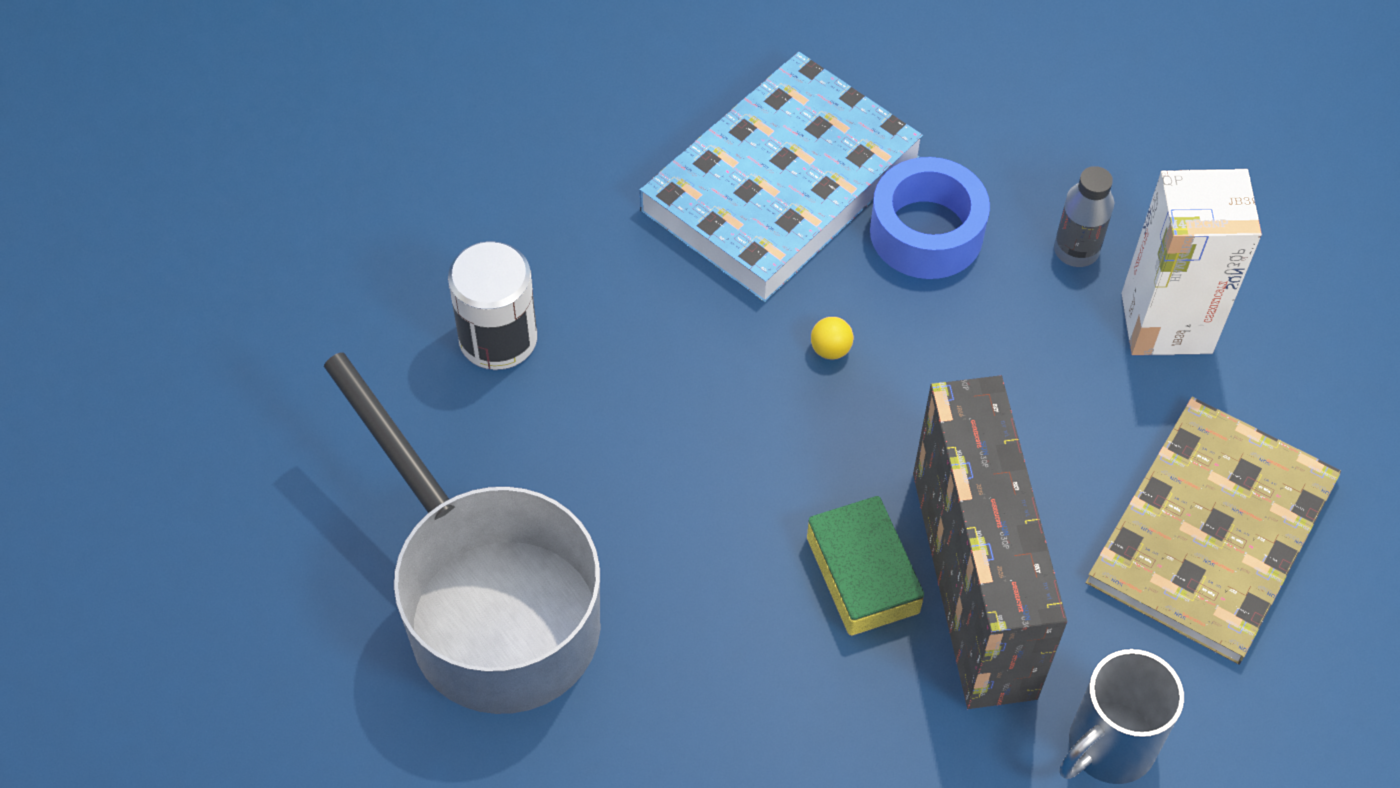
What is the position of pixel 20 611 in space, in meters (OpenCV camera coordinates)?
(-0.592, 0.189, 1.762)

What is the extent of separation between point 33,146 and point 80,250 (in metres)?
0.14

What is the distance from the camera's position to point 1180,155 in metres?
2.04

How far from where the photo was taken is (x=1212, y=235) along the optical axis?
174.8 cm

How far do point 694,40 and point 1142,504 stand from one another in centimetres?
68.7

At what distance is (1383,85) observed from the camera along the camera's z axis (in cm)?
208.6

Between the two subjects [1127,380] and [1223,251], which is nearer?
[1223,251]

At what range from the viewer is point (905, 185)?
77.52 inches

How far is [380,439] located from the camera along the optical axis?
173.4cm

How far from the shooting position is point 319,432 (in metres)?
1.86

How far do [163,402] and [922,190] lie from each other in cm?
75.4

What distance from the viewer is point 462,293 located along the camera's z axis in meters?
1.81

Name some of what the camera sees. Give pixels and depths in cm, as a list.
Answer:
- ball (832, 338): 187.4 cm
- book (1214, 529): 179.3 cm

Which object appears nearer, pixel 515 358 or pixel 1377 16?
pixel 515 358

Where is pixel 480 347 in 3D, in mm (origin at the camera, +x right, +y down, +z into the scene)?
(-202, -43, 1862)

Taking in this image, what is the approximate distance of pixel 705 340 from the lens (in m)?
1.92

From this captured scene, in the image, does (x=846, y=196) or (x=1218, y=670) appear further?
(x=846, y=196)

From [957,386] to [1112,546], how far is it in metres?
0.22
